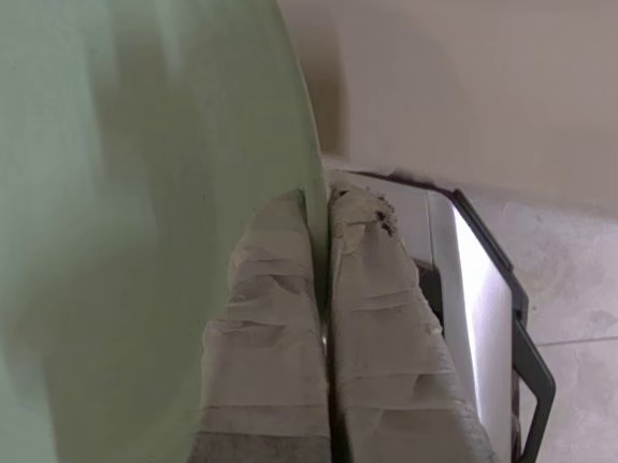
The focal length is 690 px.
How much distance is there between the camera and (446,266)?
833mm

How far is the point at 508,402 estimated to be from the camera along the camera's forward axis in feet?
2.800

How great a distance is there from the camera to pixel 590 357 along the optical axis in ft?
3.374

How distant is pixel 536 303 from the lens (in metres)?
1.053

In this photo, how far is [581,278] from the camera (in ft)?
3.360

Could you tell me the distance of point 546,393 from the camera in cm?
85.1
